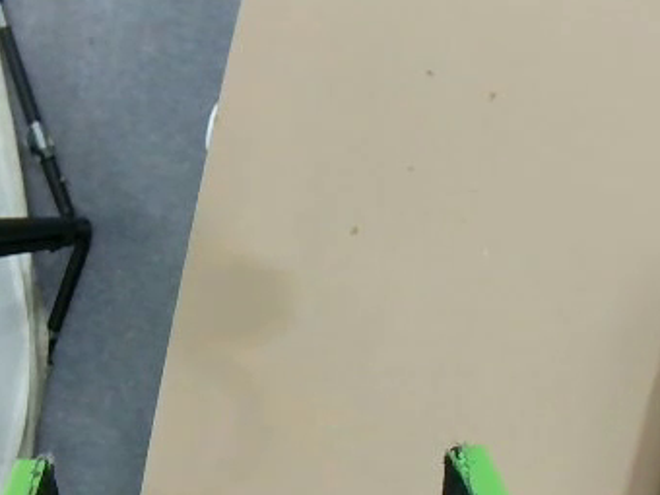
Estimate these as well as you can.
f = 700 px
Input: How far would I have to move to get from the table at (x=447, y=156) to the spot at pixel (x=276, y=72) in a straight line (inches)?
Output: 4 in
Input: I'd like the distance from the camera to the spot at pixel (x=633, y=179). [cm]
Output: 35 cm
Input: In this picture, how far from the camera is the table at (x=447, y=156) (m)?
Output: 0.35 m
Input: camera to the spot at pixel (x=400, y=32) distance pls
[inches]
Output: 13 in
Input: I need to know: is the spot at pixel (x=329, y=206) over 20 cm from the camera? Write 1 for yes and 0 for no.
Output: 1
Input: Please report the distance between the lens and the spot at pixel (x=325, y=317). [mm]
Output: 345 mm
